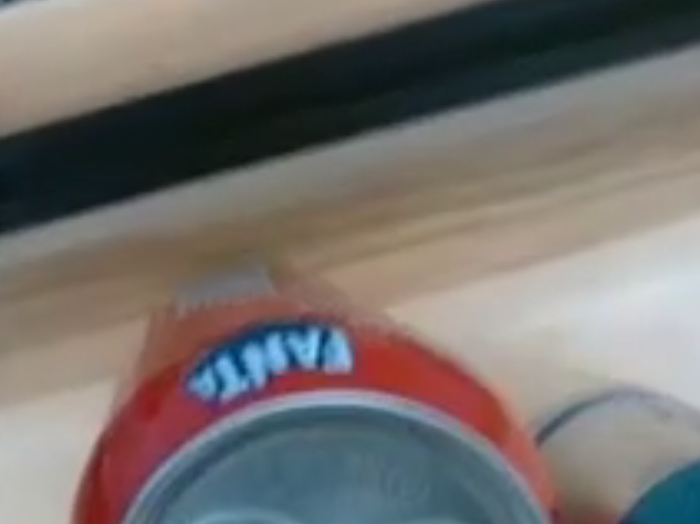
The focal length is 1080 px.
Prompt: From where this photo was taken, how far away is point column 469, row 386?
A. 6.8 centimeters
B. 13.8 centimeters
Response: B.

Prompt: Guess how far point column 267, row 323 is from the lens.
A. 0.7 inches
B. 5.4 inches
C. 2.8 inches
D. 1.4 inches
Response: B.

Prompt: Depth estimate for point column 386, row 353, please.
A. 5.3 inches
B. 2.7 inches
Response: A.

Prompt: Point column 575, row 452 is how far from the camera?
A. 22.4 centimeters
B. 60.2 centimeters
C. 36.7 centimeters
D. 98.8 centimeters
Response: A.

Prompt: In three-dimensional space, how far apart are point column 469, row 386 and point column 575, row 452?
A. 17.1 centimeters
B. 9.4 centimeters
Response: B.

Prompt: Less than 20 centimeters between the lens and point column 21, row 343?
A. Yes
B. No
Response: B.

